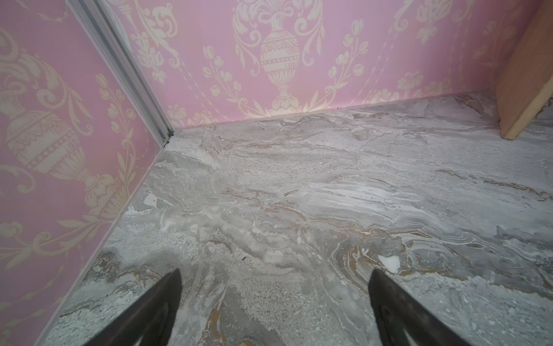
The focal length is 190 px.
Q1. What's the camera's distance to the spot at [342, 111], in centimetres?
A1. Approximately 42.8 centimeters.

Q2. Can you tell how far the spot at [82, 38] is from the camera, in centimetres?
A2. Approximately 34.5 centimeters.

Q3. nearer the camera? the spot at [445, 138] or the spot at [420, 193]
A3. It looks like the spot at [420, 193] is nearer.

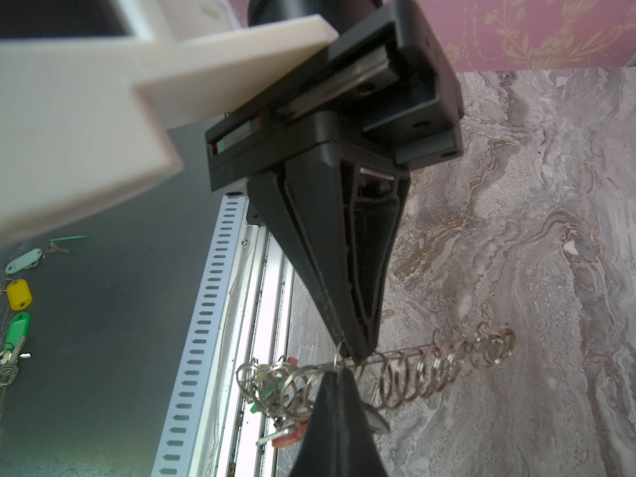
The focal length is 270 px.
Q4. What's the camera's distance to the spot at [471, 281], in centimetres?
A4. Approximately 34.7 centimeters.

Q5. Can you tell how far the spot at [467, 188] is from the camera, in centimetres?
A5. Approximately 41.0 centimeters.

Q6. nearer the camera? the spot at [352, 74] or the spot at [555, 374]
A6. It looks like the spot at [352, 74] is nearer.

